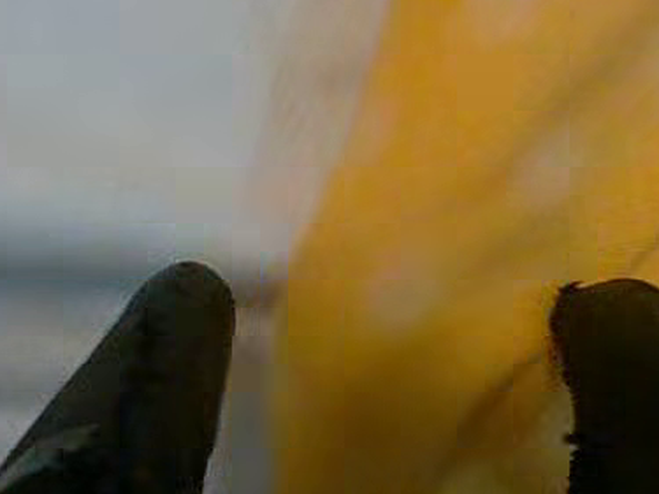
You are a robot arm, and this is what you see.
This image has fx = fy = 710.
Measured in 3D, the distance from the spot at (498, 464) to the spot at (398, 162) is 4.9 centimetres.
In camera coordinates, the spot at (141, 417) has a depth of 7.0 centimetres.
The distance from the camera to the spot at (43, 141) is 11.3 centimetres.
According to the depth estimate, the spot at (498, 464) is 11.0 centimetres from the camera.
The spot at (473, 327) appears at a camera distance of 10.7 centimetres.
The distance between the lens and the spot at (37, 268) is 11.5 centimetres.
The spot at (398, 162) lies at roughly 10.6 centimetres from the camera.
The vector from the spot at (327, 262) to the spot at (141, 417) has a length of 4.7 centimetres.
